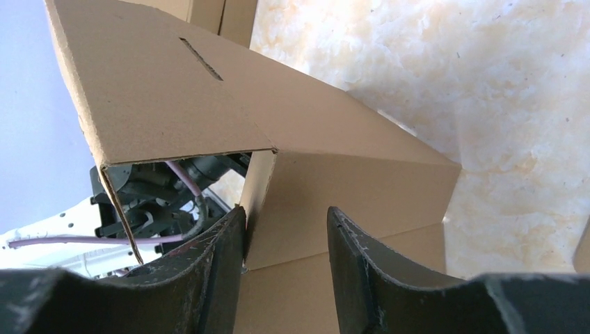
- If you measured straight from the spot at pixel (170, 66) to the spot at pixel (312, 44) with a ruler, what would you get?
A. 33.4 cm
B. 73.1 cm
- A.
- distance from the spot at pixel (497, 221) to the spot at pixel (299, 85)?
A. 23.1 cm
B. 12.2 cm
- A.
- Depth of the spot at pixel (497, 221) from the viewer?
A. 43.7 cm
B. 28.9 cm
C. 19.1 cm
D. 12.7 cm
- B.
